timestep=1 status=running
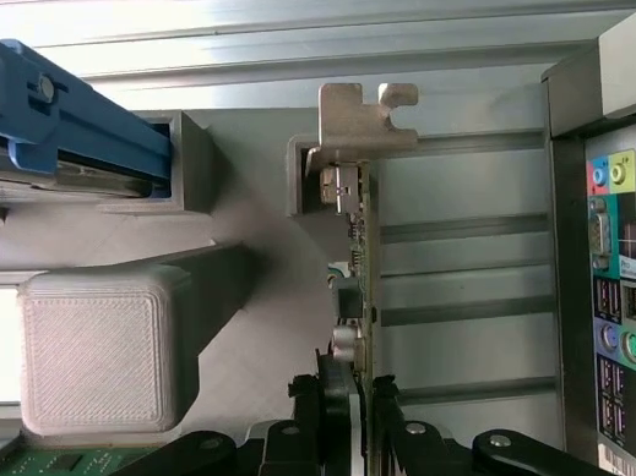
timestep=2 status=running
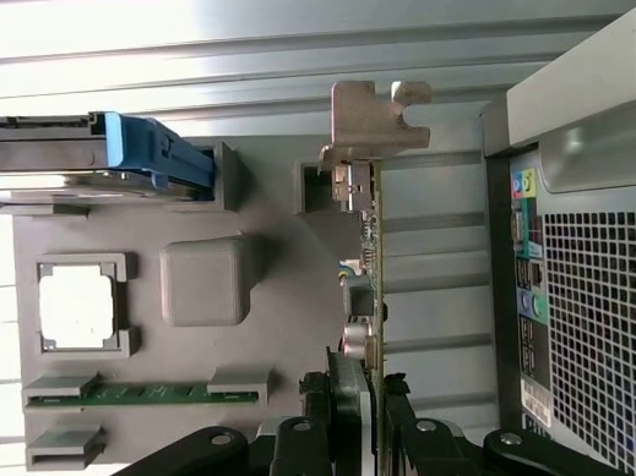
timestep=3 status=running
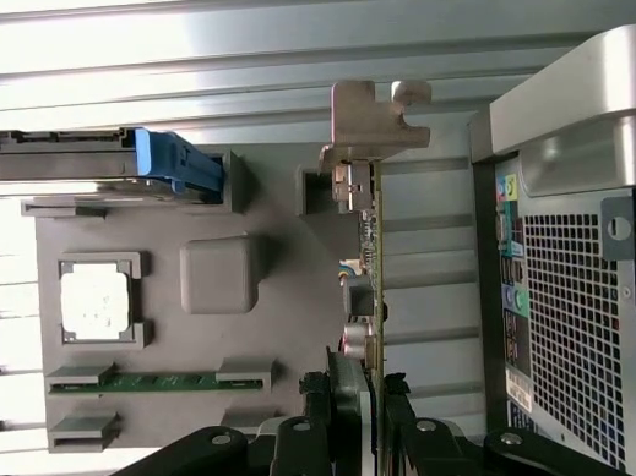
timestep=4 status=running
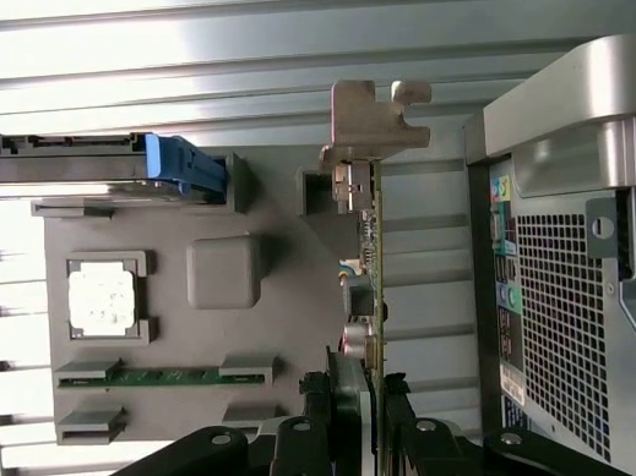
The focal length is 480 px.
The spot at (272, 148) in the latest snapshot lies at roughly 340 mm from the camera.
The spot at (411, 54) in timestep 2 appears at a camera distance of 307 mm.
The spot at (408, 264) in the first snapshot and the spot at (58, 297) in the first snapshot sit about 170 mm from each other.
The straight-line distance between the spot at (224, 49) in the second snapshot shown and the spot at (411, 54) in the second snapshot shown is 118 mm.
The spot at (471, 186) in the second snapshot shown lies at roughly 309 mm from the camera.
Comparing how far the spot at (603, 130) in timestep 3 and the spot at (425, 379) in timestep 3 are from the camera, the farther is the spot at (425, 379) in timestep 3.
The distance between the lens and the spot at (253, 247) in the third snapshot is 195 mm.
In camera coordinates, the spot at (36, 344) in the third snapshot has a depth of 339 mm.
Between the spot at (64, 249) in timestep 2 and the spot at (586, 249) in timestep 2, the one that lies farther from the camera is the spot at (64, 249) in timestep 2.
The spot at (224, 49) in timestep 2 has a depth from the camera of 308 mm.
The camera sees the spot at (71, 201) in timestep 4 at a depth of 286 mm.
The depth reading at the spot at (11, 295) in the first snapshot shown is 209 mm.
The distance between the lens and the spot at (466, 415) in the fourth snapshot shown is 348 mm.
